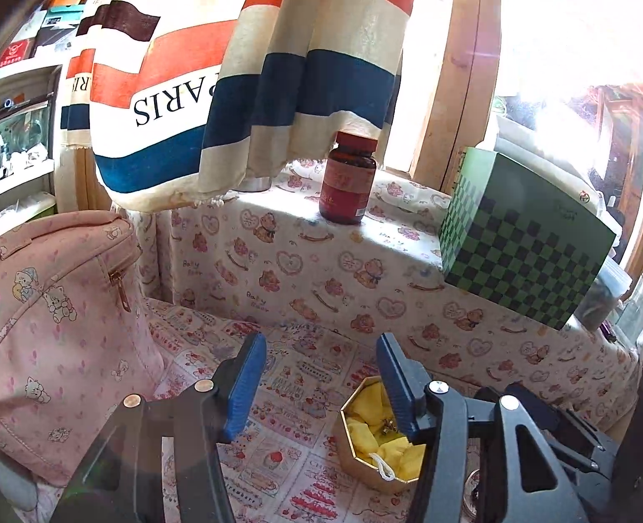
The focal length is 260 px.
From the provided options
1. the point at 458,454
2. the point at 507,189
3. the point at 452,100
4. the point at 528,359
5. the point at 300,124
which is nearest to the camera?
the point at 458,454

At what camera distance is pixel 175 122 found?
0.25 m

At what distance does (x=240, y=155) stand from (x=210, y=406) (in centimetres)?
20.3

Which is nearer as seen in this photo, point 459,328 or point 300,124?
point 300,124

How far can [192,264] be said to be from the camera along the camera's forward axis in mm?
368

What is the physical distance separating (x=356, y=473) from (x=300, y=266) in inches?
9.19

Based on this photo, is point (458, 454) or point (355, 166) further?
point (355, 166)

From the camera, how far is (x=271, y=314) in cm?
36.3

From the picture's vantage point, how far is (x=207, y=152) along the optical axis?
201mm

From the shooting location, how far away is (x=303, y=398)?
24.3cm

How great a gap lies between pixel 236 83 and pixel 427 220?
0.28 meters

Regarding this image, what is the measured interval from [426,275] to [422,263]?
13mm

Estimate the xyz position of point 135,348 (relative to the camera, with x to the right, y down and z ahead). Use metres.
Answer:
(-0.166, 0.076, 0.175)

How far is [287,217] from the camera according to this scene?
0.949 ft

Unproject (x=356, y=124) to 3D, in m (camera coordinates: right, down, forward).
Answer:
(0.038, -0.148, 0.246)

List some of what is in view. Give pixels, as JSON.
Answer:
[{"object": "pink zip bag", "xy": [58, 326]}]

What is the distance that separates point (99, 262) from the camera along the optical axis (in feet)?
0.42

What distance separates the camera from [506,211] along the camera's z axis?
176mm
